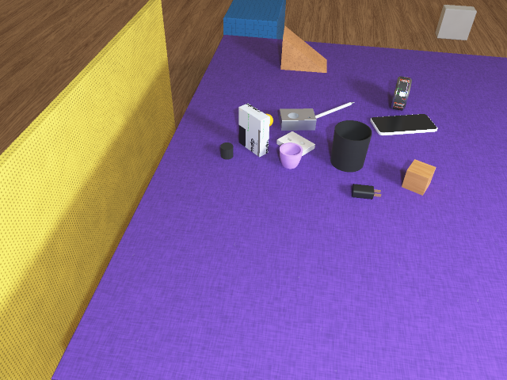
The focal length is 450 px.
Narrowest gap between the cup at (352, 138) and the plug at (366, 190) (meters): 0.059 m
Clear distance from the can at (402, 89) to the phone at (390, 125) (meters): 0.016 m
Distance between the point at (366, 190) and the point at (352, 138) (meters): 0.156 m
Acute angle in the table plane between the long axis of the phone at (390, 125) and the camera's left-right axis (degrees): 9 deg
